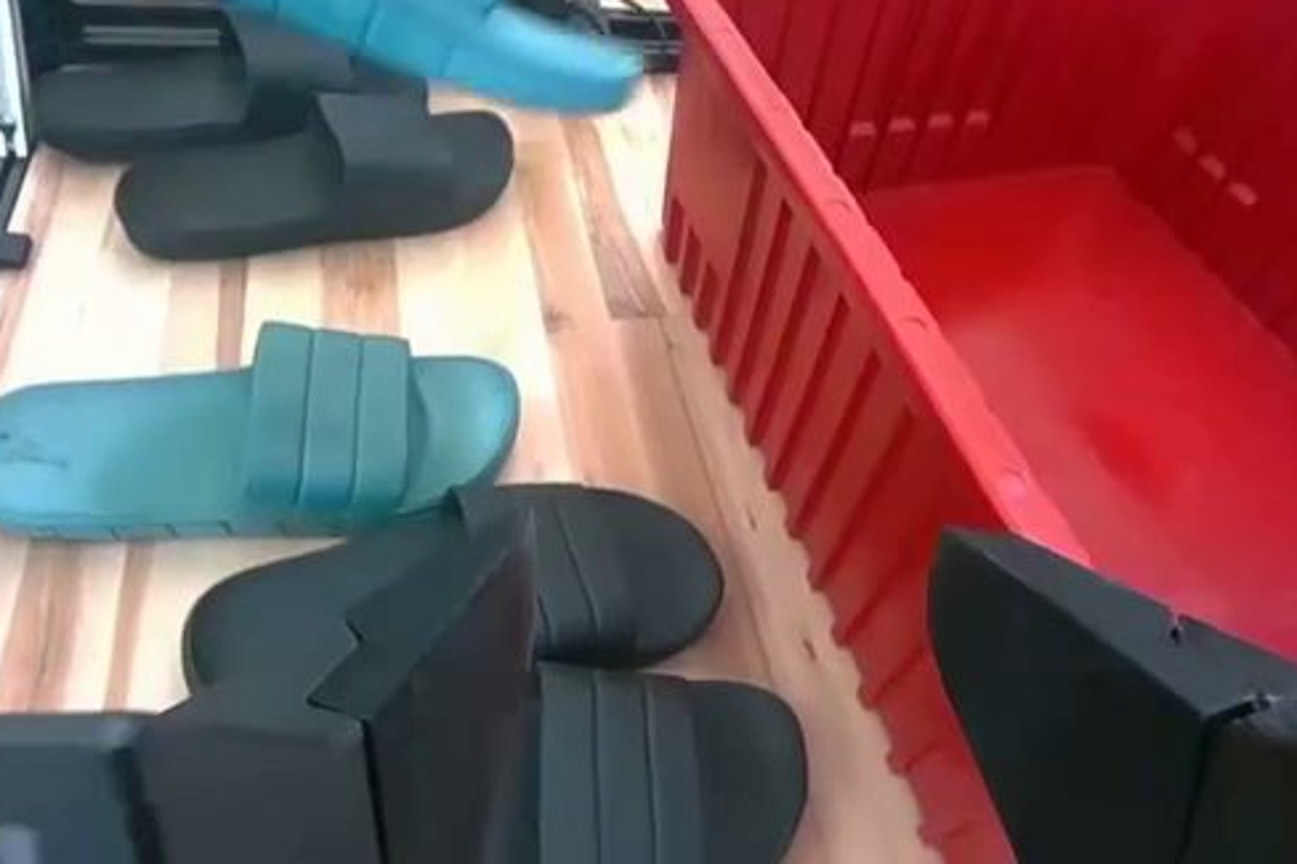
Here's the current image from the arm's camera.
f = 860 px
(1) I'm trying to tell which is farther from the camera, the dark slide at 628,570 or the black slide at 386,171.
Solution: the black slide
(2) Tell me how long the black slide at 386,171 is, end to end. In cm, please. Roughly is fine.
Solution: 25 cm
